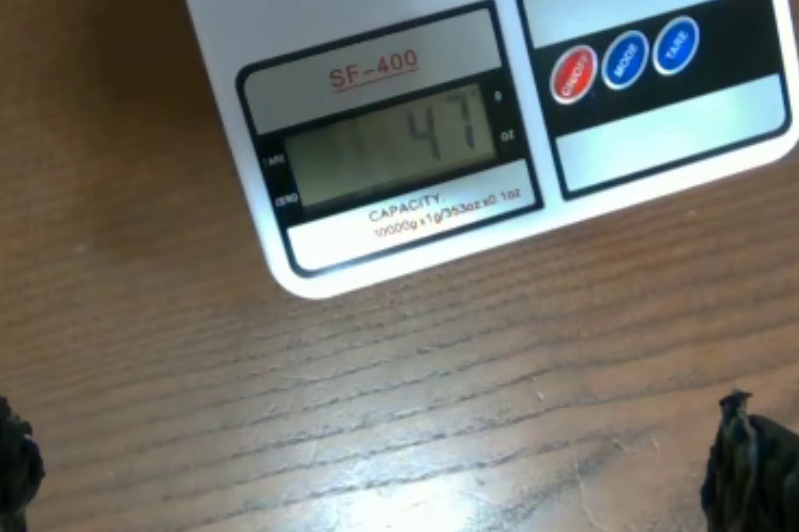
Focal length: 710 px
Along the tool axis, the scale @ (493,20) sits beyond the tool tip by 0.11 m.
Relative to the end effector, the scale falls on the right.
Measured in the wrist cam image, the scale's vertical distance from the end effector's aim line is 0.04 m up.
